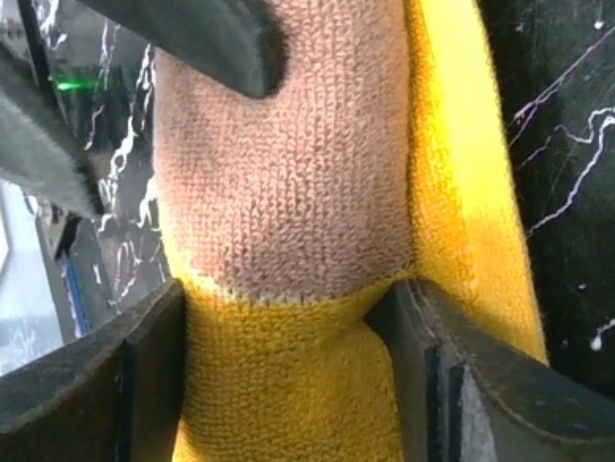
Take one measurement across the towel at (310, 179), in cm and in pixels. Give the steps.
True size ≈ 7.1 cm
Endpoints: (157, 186), (509, 170)
Apparent size = √((509 − 157)² + (186 − 170)²) = 352 px
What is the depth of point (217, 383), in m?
0.133
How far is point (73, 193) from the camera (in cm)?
10.4
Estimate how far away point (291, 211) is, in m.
0.126
